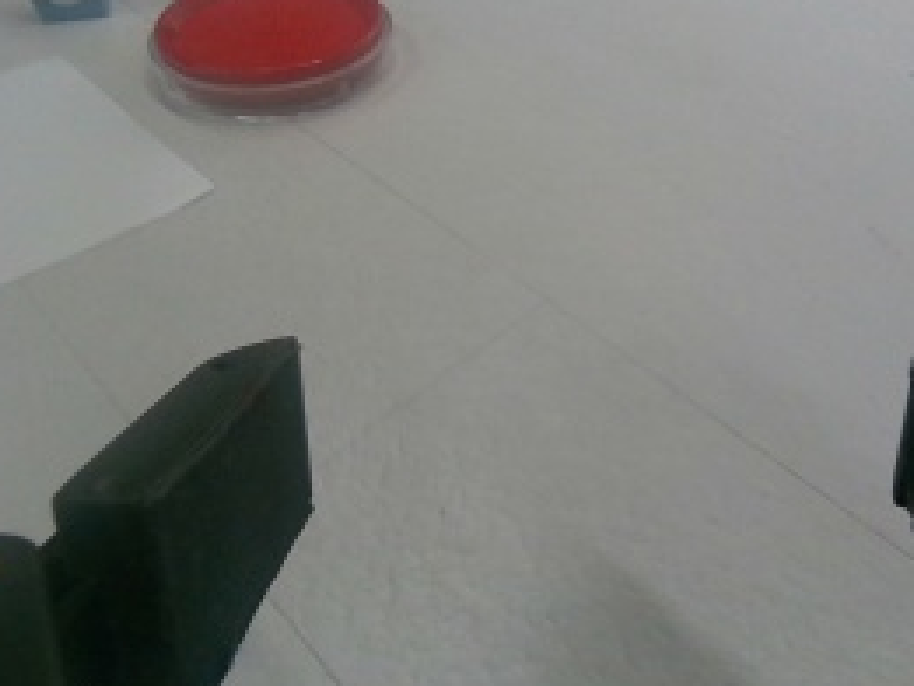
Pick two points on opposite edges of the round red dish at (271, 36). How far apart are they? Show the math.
Physical size ≈ 7.5 cm
Opposite edges: (152, 40), (383, 40)
Size in pixels = 383 - 152 = 231 px
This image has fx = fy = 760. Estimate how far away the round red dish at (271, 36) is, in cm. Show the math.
Distance from the camera = focal length * physical size / size in pixels = 760 * 7.5 / 231 = 24.7 cm
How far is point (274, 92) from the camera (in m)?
0.234
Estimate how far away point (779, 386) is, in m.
0.173
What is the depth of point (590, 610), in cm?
13.7
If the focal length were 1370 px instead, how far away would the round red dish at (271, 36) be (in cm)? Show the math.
Distance from the camera = focal length * physical size / size in pixels = 1370 * 7.5 / 231 = 44.5 cm
